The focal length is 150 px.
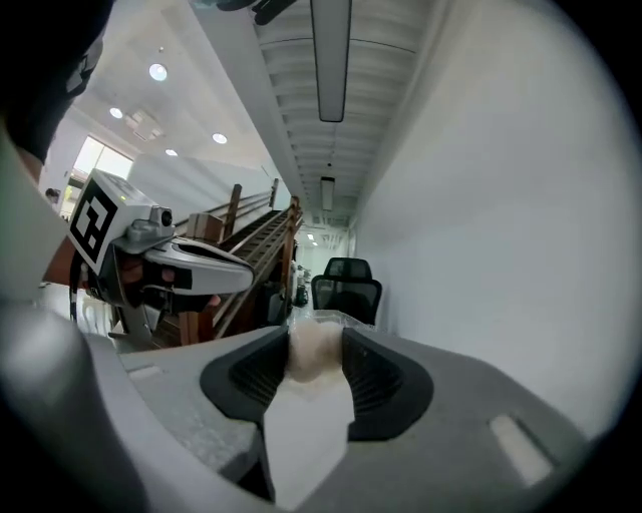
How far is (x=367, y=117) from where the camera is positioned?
3.851 feet

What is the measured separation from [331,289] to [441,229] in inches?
31.31

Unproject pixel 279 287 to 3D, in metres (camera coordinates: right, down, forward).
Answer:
(-0.554, 0.504, 2.311)

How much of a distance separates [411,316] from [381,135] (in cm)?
183.6

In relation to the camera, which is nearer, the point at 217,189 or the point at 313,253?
the point at 217,189

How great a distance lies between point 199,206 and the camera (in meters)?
2.251

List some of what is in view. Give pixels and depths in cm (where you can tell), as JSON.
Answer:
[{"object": "plain white wall", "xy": [482, 200]}, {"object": "black office chair", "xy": [346, 280], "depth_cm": 111.7}]

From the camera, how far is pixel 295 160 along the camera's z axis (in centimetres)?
206.0

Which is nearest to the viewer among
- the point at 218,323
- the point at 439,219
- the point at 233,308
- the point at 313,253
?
the point at 439,219

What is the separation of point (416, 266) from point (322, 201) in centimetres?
235.3

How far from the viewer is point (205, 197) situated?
2370mm

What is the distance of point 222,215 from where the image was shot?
2899mm

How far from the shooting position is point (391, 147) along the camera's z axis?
1.143 metres

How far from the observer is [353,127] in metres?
1.339

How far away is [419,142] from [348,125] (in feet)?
3.329

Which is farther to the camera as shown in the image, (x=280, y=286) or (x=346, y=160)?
(x=280, y=286)

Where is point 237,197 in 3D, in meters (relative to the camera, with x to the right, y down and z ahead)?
(-1.813, -1.344, 3.199)

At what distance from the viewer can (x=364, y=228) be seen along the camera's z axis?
7.335ft
